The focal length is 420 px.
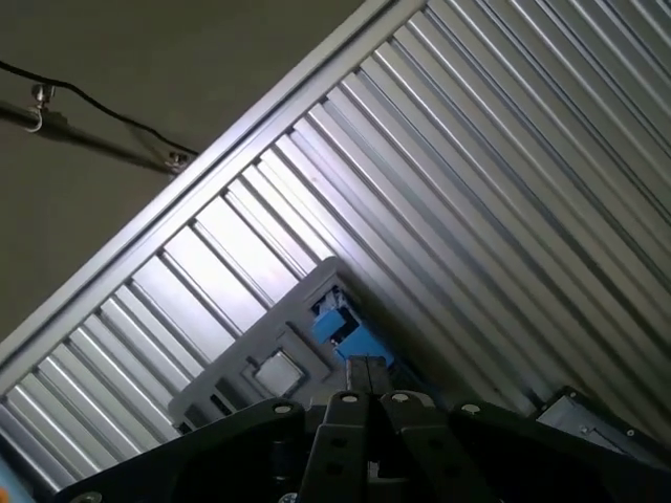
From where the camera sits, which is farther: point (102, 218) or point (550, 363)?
point (102, 218)

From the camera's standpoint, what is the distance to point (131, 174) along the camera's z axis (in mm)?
1006

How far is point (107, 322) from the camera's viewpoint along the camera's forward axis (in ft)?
1.23

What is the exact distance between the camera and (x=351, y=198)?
36.8 centimetres

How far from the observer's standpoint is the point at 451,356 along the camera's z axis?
374 mm

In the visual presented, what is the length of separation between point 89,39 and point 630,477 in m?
1.27

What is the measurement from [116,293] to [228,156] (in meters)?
0.16

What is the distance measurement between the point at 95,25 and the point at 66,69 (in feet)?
0.43

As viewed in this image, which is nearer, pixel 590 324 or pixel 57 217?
pixel 590 324

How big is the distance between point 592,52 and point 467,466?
41.0 cm

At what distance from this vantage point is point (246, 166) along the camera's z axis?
1.201 feet

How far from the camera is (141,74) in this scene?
998 mm

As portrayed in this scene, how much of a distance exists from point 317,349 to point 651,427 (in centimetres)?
31.7

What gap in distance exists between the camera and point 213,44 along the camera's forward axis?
0.99 metres

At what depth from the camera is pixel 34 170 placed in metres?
1.02

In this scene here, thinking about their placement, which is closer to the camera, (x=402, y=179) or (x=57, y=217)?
(x=402, y=179)

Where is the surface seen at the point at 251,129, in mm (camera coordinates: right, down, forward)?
(-75, -111, 363)

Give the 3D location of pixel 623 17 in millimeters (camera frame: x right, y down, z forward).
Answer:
(251, -209, 358)

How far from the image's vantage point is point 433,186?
0.37 meters

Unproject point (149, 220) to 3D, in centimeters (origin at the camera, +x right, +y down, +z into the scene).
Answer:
(-16.5, -3.2, 36.5)

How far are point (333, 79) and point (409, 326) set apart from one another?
229mm
